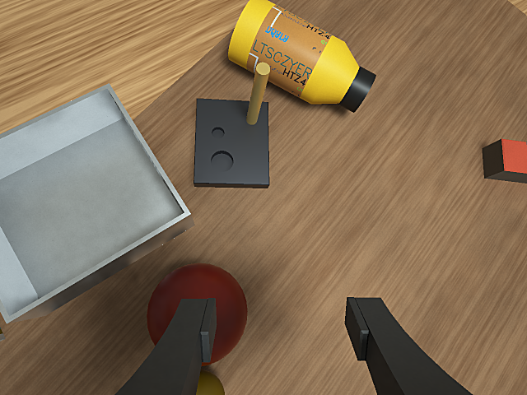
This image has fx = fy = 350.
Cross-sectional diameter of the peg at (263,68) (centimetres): 0.8
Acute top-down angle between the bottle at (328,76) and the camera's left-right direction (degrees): 27
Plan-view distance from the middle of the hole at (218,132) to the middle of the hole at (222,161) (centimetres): 2.1
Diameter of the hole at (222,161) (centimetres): 1.6
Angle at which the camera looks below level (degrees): 75
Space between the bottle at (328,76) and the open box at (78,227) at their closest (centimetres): 8.2
